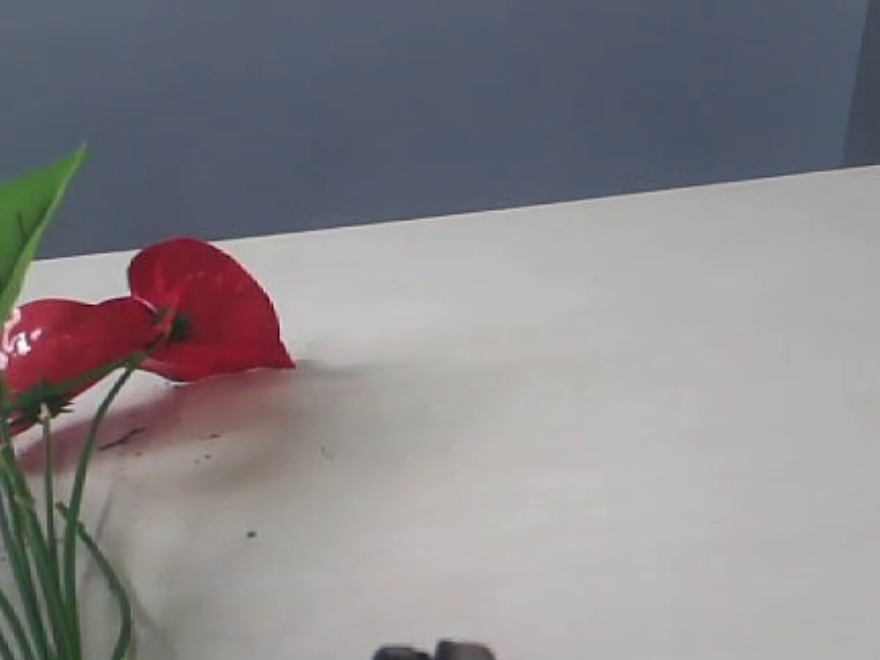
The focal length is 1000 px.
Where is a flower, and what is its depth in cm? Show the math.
Position in the image: (217, 315)
Endpoints: (196, 239), (219, 372)
Size in pixels = sqrt((219 - 196)**2 + (372 - 239)**2) = 135 px
Physical size ~ 6.8 cm
Distance from the camera = focal length * physical size / size in pixels = 1000 * 6.8 / 135 = 50.4 cm
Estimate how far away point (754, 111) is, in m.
0.964
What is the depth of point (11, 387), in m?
0.450
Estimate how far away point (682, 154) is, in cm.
97.9
